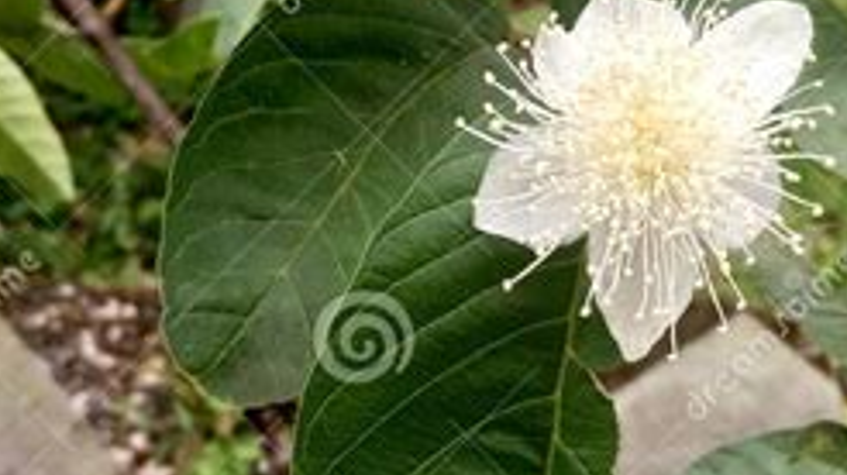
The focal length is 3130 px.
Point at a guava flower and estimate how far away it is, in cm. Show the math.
Pixel: (649, 146)
Edge pixels: (587, 308), (759, 1)
Span in pixels = sqrt((759 - 587)^2 + (308 - 1)^2) = 352 px
Physical span: about 4.7 cm
Distance = focal length * physical span / span in pixels = 3130 * 4.7 / 352 = 41.8 cm
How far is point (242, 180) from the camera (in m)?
0.421
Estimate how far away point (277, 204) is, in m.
0.424
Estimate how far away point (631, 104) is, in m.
0.419
